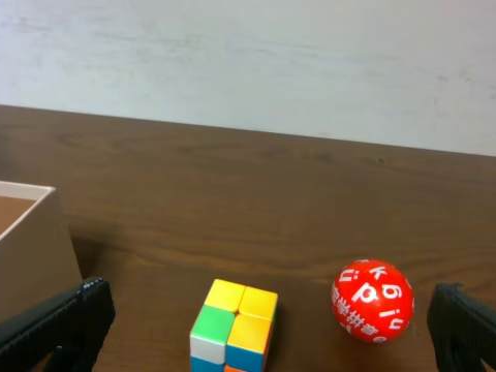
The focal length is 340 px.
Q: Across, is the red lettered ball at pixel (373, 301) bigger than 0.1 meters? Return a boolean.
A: False
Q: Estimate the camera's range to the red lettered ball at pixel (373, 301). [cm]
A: That's 24.1 centimeters.
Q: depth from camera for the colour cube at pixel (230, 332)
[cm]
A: The depth is 21.4 centimeters.
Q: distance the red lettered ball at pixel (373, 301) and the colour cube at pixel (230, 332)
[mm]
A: The distance is about 104 millimeters.
